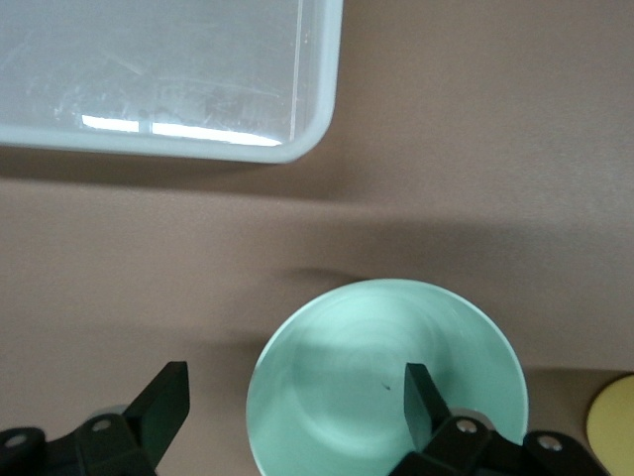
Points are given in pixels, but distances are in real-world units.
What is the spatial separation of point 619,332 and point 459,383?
0.094 m

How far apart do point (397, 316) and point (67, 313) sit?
0.173 m

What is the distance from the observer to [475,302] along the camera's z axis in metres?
0.202

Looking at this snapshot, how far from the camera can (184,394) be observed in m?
0.149

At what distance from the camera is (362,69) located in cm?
19.0

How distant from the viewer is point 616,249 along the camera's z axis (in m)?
0.199

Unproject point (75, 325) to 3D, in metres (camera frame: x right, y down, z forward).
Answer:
(-0.129, 0.044, 0.201)

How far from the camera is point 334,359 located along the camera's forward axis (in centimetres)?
20.2

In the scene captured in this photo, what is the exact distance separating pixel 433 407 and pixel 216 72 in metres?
0.175

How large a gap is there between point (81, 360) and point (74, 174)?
98 millimetres

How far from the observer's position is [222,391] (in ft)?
0.675

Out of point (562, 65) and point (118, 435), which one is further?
point (562, 65)

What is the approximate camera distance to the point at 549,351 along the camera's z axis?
0.205 meters

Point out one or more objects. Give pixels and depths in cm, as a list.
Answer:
- bowl (368, 367): 20.3 cm

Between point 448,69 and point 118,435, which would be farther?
point 448,69

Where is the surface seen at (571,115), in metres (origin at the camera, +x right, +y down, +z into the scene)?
(0.127, -0.064, 0.192)

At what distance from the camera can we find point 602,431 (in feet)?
0.663
